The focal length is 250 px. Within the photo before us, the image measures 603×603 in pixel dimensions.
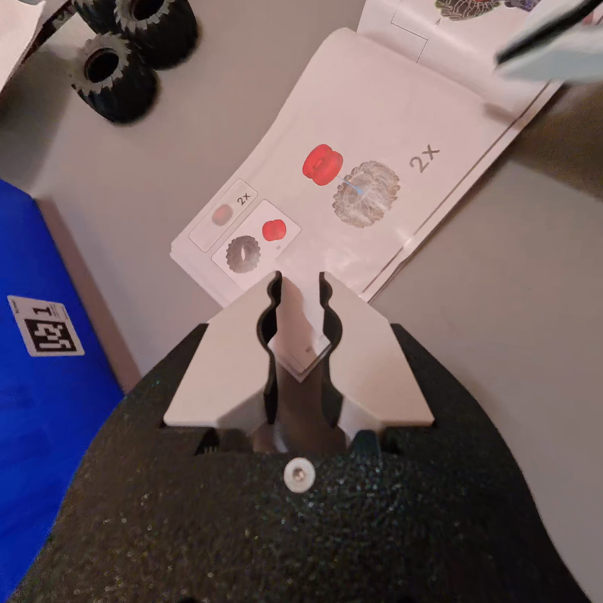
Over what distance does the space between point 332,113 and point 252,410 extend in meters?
0.181

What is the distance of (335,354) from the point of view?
3.25 inches

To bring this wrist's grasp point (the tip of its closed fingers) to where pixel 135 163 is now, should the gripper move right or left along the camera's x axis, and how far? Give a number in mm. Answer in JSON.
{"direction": "left", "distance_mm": 128}

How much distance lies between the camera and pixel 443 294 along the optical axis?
0.468 feet

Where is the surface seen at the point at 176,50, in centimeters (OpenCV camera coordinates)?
(-9.7, -19.5, 19.7)

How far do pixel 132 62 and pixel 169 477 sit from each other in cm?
26.2

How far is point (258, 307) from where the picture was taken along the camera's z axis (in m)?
0.105

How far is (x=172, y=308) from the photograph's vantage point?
0.564 ft

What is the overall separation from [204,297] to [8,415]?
0.325 feet

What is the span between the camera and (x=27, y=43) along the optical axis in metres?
0.191

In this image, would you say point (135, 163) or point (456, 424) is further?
point (135, 163)

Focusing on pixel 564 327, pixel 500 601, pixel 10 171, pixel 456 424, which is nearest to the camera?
pixel 500 601

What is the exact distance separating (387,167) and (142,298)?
0.183 m

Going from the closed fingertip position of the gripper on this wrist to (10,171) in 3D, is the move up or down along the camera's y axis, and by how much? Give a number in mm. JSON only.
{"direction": "up", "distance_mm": 98}

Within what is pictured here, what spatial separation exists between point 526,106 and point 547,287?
104mm

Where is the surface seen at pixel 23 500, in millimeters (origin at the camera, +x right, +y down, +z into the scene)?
(-106, 76, 97)

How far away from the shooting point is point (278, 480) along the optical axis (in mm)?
49

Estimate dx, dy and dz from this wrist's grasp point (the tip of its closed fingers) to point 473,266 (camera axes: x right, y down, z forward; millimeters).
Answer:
(96, -5, -11)

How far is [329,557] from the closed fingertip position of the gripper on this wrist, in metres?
0.125

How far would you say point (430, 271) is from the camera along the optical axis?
146 mm

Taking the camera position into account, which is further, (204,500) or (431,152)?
(431,152)

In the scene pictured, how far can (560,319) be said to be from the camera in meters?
0.130

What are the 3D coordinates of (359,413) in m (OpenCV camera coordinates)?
(0.015, 0.029, 0.066)

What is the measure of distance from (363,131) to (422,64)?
0.174 ft

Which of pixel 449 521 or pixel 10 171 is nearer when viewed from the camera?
pixel 449 521

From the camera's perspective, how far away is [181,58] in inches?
7.98

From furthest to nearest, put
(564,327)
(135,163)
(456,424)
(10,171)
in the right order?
(10,171) → (135,163) → (564,327) → (456,424)
